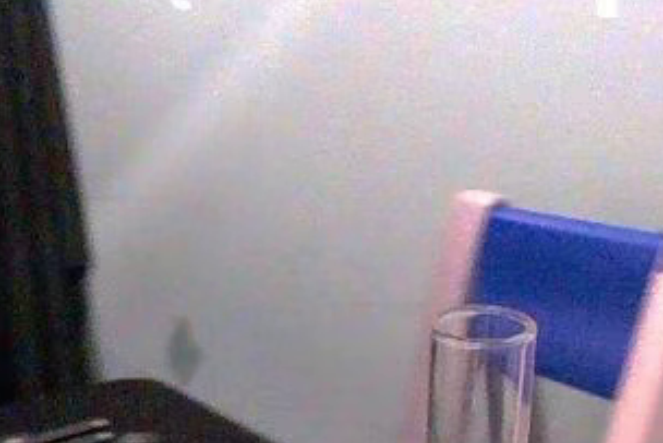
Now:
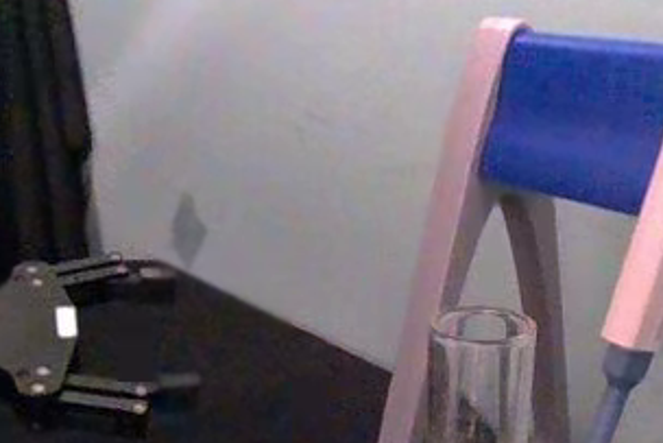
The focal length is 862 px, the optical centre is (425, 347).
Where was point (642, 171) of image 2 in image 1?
[620, 359]
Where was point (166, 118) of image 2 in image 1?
[163, 245]
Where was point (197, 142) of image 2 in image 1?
[192, 270]
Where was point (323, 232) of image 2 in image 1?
[316, 364]
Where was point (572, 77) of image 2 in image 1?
[550, 257]
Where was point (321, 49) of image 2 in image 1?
[312, 188]
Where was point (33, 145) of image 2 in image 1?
[33, 267]
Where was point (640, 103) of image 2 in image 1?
[616, 289]
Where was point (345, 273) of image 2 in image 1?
[338, 405]
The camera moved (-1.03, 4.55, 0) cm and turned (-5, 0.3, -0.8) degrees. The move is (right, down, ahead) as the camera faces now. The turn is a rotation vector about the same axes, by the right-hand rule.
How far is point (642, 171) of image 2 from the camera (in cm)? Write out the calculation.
In image 1: (620, 359)
Lens distortion: small
Without the rotation = (620, 359) rotated by (5, -0.3, 0.8) degrees = (616, 286)
Shift in y = 286 - 171 = 115 px
Pixels from centre = 286 - 347 = -61 px
Depth = (focal length * move down - pixels from centre * move ahead) / shift = (862 * 4.55 - (-61) * 0) / 115 = (3922.1 - 0) / 115 = 3922.1 / 115 = 34.1 cm
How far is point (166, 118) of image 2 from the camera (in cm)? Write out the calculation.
In image 1: (163, 245)
Lens distortion: small
Without the rotation = (163, 245) rotated by (5, -0.3, 0.8) degrees = (156, 164)
Shift in y = 164 - 118 = 46 px
Pixels from centre = 164 - 347 = -183 px
Depth = (focal length * move down - pixels from centre * move ahead) / shift = (862 * 4.55 - (-183) * 0) / 46 = (3922.1 - 0) / 46 = 3922.1 / 46 = 85.3 cm
